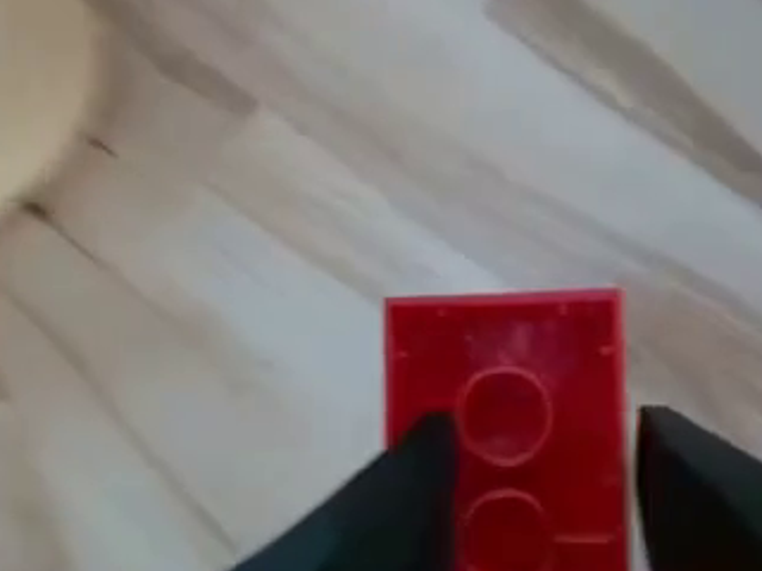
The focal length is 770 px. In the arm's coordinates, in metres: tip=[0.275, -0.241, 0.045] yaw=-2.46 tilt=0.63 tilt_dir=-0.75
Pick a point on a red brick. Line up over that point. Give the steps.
Red brick: at (510, 477)
Where the gripper would land: (550, 445)
Error right in the image ≈ -0.005 m
Error up in the image ≈ -0.005 m
Image right, in the arm's axes = (cos(yaw), sin(yaw)) = (cos(-2.46), sin(-2.46)) = (-0.777, -0.630)
Image up, in the arm's axes = (-sin(yaw), cos(yaw)) = (0.630, -0.777)
Move = error right × image right + error up × image up = -0.005 × (-0.777, -0.630) + (-0.005) × (0.630, -0.777) = (0.001, 0.007) m
Goal = tip + move = (0.275, -0.241) + (0.001, 0.007) = (0.276, -0.234) m
Distance to move = √(0.001² + 0.007²) = 0.007 m
Lined up before moving (within 0.02 m)? 0.007 < 0.02, so yes
